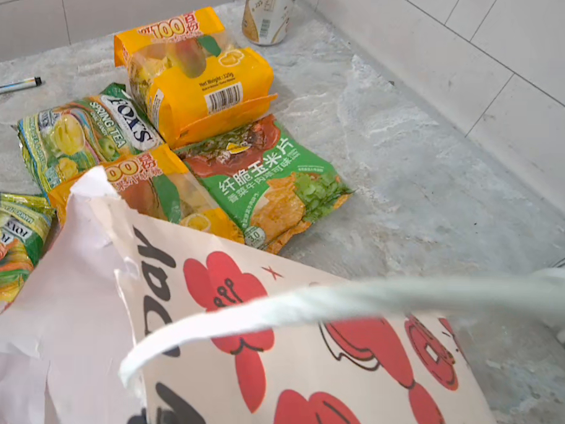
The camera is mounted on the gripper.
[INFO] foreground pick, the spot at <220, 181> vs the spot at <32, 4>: The spot at <220, 181>
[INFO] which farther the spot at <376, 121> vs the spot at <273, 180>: The spot at <376, 121>
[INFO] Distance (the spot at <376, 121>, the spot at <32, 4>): 50.6 cm
